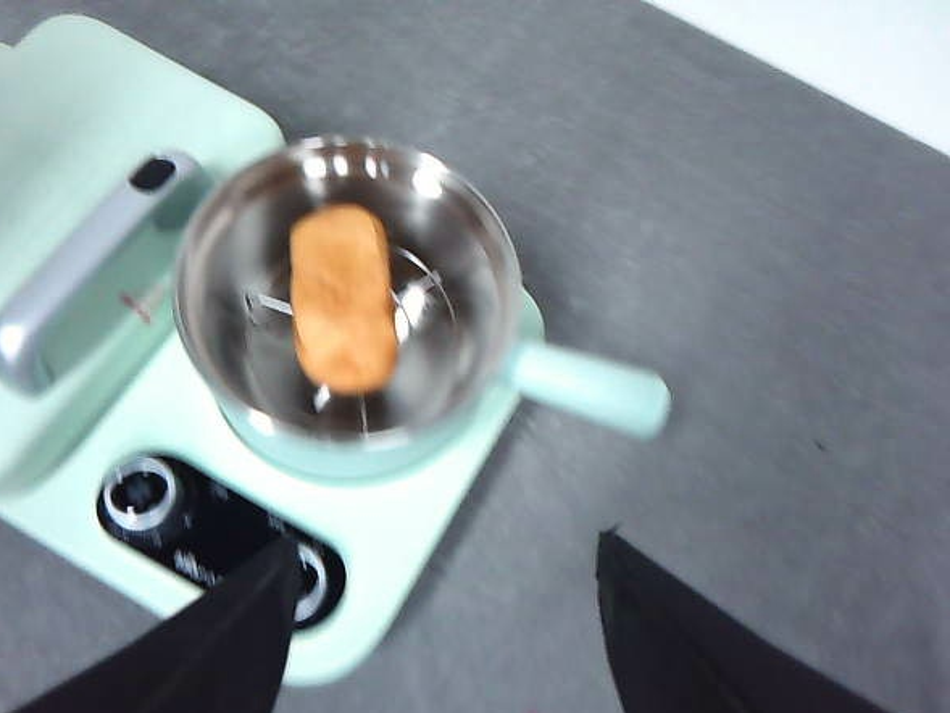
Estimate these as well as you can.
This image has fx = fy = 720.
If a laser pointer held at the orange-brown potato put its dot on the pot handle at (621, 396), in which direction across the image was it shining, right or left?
Right
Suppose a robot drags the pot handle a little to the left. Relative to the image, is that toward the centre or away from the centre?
Toward the centre
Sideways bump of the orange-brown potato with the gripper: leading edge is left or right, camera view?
Left
